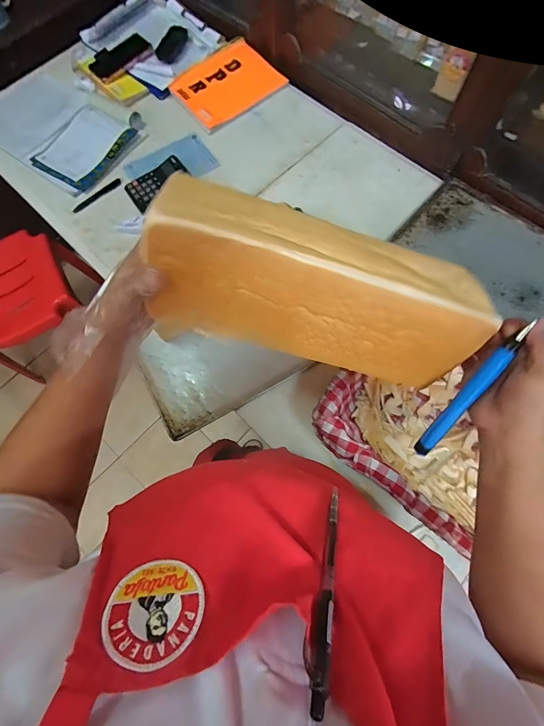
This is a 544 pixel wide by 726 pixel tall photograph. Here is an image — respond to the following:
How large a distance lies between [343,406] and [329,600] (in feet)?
1.168

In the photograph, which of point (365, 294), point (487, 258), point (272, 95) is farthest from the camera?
point (272, 95)

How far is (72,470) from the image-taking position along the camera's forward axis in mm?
343

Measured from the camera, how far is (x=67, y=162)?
0.749m

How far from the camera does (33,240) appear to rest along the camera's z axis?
1050 mm

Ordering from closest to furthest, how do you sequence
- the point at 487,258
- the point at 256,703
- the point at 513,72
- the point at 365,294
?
the point at 256,703
the point at 365,294
the point at 513,72
the point at 487,258

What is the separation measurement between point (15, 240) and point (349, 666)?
1.355 meters

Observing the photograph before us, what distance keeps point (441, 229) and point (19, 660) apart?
0.831 metres

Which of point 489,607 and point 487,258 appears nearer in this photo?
point 489,607

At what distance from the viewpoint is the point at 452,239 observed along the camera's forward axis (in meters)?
0.681

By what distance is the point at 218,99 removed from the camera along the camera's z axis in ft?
2.705

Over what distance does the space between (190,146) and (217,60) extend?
26.7 cm

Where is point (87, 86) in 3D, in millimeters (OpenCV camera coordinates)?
(-471, -706, 828)

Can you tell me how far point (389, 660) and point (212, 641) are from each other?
10.2 centimetres

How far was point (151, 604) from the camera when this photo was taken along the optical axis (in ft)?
0.569

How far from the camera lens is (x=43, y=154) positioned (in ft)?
2.519

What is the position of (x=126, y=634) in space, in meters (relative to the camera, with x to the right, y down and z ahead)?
(-0.072, 0.134, 0.160)

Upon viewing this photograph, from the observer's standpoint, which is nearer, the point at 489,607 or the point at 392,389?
the point at 489,607

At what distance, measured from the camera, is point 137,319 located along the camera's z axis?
1.068 feet

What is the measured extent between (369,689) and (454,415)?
0.237 meters

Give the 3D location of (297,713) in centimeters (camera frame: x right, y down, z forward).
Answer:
(1.2, 16.3, 15.0)

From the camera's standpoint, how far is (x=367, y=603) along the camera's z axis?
0.210 m

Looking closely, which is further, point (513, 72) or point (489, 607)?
point (513, 72)
